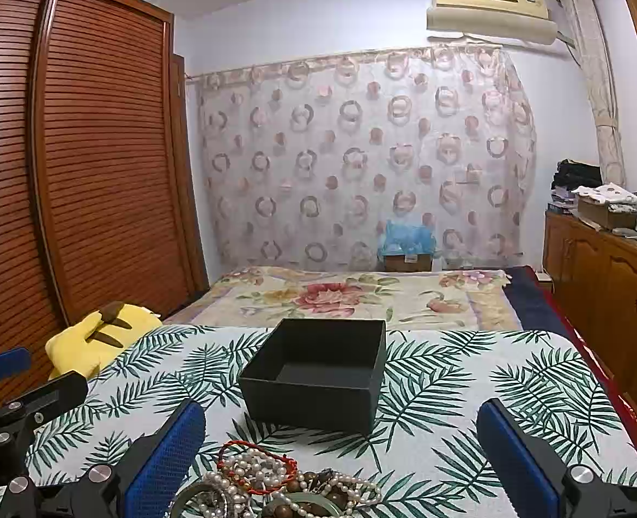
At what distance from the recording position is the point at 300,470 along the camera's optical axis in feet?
0.751

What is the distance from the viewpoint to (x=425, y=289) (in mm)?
1341

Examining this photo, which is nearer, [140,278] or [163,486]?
[163,486]

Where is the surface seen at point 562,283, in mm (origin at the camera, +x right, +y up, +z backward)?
(1506, -95, -1685)

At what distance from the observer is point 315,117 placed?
2138 mm

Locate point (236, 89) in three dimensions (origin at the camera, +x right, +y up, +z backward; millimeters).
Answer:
(-607, 1252, -2193)

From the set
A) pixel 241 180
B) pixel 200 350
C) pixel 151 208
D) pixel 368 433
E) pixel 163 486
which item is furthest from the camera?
pixel 241 180

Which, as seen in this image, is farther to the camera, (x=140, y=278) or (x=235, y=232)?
(x=235, y=232)

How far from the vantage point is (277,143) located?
2234 mm

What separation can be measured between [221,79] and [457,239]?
6.729ft

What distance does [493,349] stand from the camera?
37.5 centimetres

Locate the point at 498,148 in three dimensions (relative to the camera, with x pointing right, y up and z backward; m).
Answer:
(1.143, 0.760, -1.884)

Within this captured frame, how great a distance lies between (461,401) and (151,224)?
1.314 meters

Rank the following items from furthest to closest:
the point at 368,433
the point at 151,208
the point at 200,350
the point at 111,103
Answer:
the point at 151,208
the point at 111,103
the point at 200,350
the point at 368,433

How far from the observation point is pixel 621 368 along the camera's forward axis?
0.976m

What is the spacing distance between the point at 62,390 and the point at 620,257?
1.763 m

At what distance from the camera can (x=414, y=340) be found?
418mm

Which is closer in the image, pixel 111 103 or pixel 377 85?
pixel 111 103

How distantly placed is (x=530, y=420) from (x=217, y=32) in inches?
113.71

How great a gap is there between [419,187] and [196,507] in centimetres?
216.9

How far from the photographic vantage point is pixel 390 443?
0.855 feet

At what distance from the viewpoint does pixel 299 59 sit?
2051mm

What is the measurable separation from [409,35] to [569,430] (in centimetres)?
237.8
